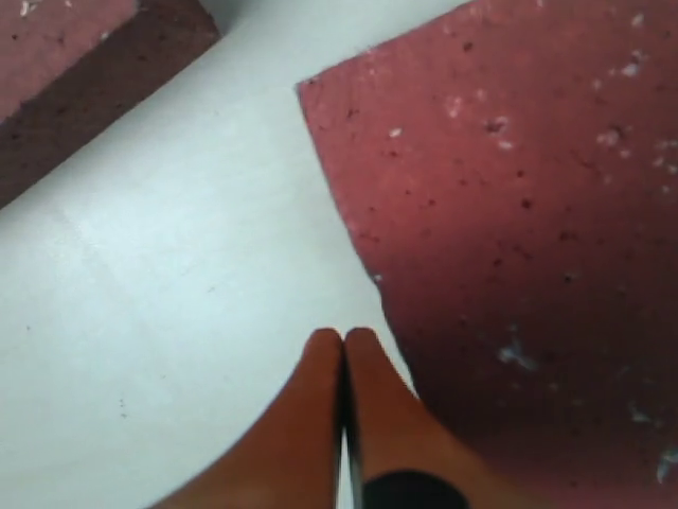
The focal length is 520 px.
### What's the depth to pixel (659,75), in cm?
approximately 9.0 cm

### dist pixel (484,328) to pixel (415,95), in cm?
approximately 4.6 cm

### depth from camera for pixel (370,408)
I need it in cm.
approximately 8.2 cm

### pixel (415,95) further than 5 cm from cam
yes

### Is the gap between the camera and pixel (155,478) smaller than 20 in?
yes

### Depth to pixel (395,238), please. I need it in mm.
approximately 103 mm

